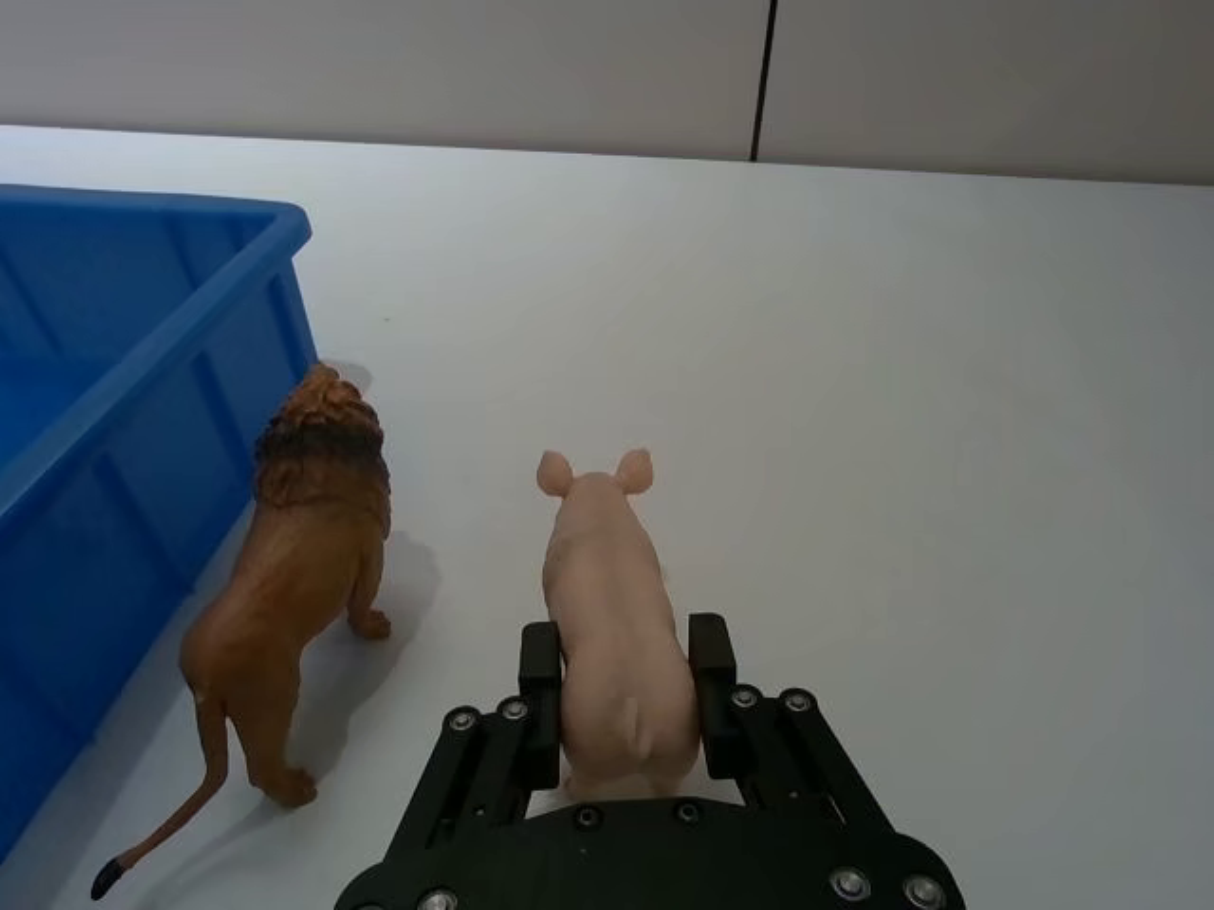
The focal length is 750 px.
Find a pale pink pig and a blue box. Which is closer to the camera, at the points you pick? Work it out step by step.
Pale pink pig: at (611, 605), depth ≈ 16.6 cm
Blue box: at (133, 359), depth ≈ 19.4 cm
Compare the depths: 16.6 < 19.4
Closer to the camera: pale pink pig
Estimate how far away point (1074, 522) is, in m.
0.252
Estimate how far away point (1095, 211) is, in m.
0.431
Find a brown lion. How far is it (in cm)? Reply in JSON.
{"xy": [304, 550], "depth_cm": 17.4}
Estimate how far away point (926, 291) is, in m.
0.366
